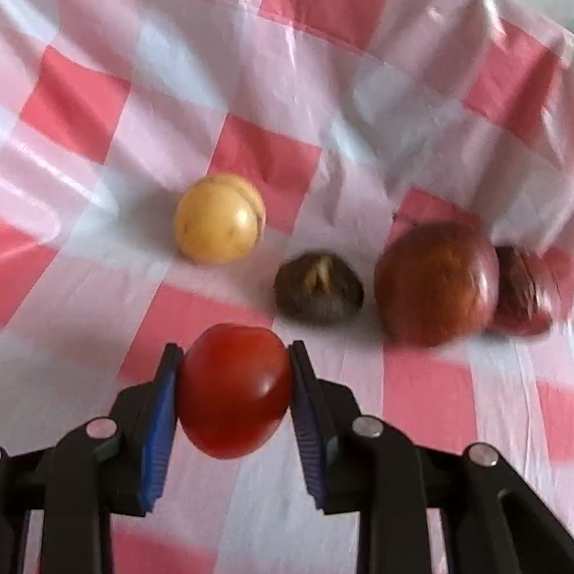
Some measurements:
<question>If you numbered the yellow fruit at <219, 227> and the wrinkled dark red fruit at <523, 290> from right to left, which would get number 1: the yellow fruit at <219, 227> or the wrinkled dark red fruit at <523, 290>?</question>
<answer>the wrinkled dark red fruit</answer>
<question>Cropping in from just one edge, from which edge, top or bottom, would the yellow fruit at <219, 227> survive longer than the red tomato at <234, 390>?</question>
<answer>bottom</answer>
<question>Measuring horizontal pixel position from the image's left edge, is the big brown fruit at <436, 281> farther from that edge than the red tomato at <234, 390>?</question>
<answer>yes</answer>
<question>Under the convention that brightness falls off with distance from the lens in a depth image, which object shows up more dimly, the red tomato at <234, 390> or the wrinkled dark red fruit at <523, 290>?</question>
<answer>the wrinkled dark red fruit</answer>
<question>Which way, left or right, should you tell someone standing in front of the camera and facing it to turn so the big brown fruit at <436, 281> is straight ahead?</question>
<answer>left</answer>
